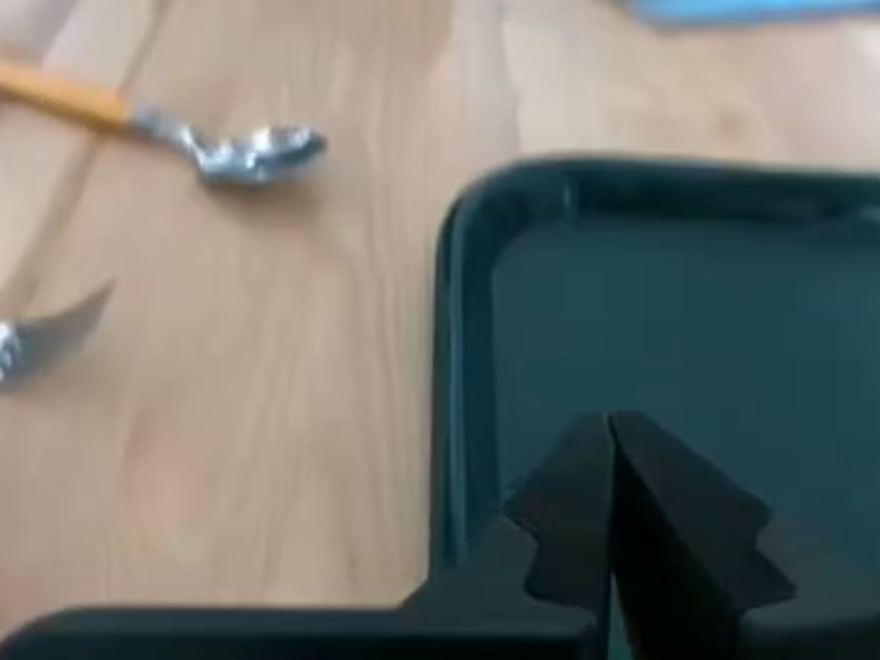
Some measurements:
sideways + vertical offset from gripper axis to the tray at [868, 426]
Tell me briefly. Shift 10.8 cm to the right and 8.1 cm down.
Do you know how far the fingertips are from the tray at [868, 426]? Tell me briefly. 20.1 cm in a straight line.
